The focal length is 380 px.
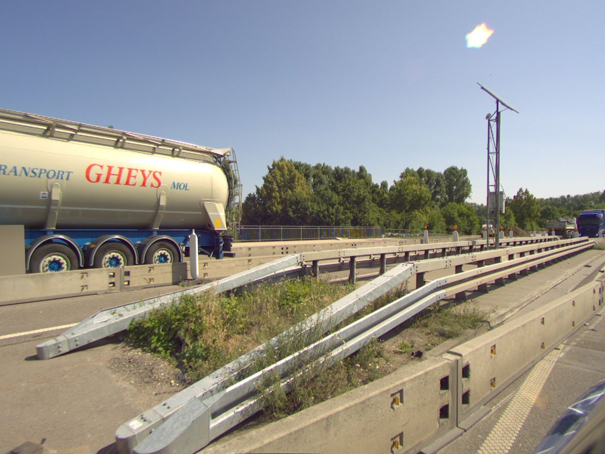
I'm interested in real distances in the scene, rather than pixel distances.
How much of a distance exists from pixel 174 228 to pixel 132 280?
123 inches

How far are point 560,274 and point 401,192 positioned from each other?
42.6 metres

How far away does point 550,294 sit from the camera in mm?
8395

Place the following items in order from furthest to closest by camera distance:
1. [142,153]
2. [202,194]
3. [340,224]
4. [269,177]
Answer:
1. [269,177]
2. [340,224]
3. [202,194]
4. [142,153]

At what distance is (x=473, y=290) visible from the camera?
8119 millimetres

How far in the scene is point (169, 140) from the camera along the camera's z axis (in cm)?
1029

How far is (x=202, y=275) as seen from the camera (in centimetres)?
967

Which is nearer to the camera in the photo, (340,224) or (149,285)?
(149,285)

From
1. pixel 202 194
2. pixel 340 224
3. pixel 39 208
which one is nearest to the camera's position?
pixel 39 208

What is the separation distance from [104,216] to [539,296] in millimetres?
10113

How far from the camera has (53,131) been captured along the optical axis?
8.48 metres

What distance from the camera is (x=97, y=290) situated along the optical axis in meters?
7.72

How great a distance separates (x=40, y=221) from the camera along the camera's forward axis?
328 inches

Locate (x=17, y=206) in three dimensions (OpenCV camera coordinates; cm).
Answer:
(-613, -43, 770)

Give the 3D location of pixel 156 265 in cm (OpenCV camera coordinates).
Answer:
(-348, 87, 874)

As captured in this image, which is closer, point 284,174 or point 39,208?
point 39,208

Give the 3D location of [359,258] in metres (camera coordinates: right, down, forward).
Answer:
(1.39, 0.74, 9.34)

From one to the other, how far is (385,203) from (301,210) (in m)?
25.7

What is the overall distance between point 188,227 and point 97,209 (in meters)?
3.00

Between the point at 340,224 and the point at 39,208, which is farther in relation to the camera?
the point at 340,224

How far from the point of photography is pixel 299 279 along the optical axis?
7422mm

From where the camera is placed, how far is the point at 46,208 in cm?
810

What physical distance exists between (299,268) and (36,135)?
654cm
